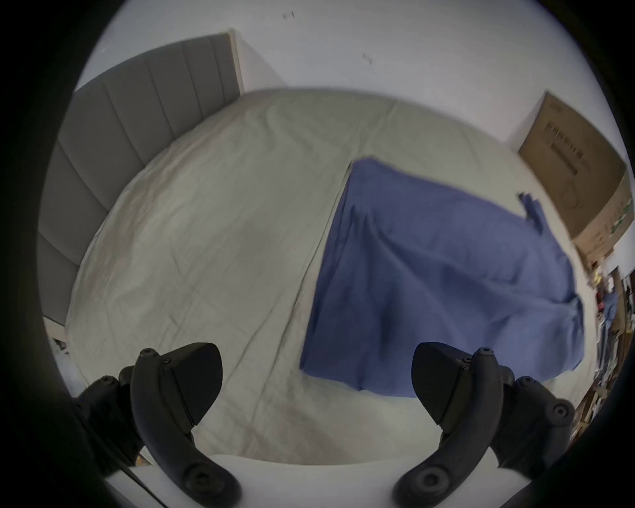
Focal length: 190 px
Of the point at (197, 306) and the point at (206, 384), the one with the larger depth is the point at (197, 306).
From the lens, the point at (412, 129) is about 382 mm away.
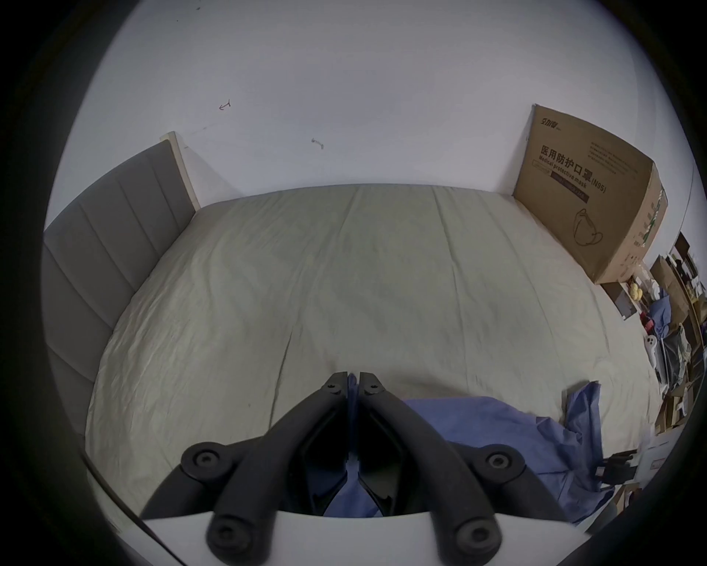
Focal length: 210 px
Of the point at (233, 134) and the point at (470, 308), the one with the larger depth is the point at (233, 134).
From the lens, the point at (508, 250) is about 464 mm away.
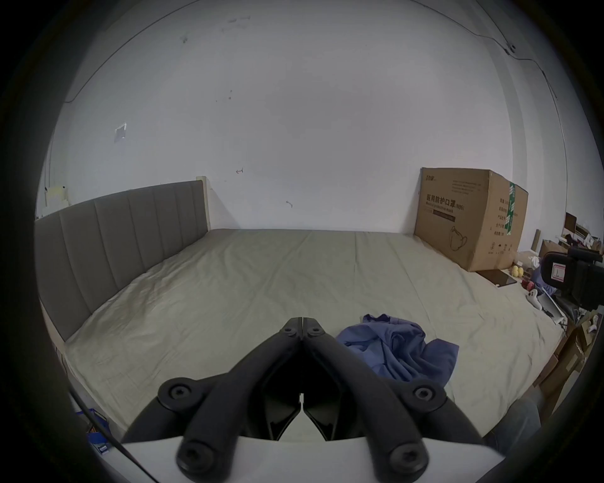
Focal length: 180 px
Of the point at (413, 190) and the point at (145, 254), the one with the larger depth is the point at (413, 190).
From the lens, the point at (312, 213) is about 1157 mm away.
